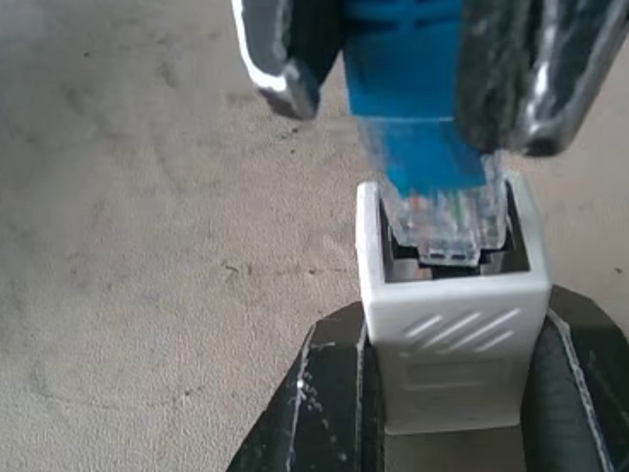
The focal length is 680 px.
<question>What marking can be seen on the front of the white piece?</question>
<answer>It has a row of short slanted ridges on its front.</answer>
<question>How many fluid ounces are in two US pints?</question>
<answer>There are 32 US fluid ounces in two US pints.</answer>
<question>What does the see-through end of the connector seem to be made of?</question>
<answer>Clear plastic</answer>
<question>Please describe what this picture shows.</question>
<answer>A gripper holds a blue network plug at the opening of a white coupler, which is held between dark fingers above a beige surface.</answer>
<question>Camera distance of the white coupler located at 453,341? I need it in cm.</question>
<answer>Approximately 7.8 cm.</answer>
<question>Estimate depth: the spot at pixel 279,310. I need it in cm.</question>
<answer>Approximately 10.4 cm.</answer>
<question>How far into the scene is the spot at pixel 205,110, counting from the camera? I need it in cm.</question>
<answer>Approximately 13.3 cm.</answer>
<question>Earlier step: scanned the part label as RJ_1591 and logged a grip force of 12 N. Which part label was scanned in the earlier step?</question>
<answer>The scanned part label was RJ_1591.</answer>
